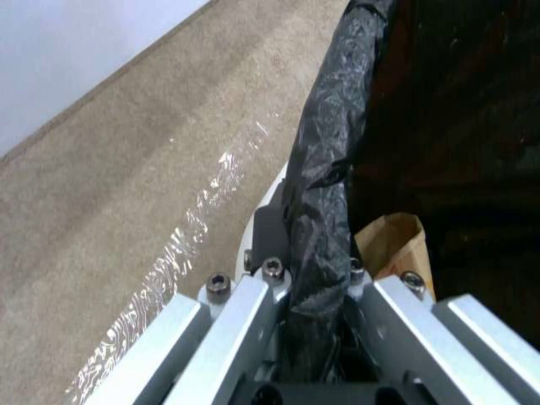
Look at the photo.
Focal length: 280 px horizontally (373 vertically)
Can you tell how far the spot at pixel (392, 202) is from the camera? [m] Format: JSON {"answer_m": 0.245}
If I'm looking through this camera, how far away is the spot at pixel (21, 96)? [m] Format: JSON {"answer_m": 0.366}
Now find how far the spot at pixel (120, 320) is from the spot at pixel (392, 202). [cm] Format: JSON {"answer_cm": 34.3}
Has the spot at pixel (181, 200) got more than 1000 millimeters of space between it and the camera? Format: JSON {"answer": false}
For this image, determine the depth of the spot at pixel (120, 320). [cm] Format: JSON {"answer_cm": 35.7}
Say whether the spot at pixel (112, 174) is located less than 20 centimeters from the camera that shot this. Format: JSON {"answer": false}
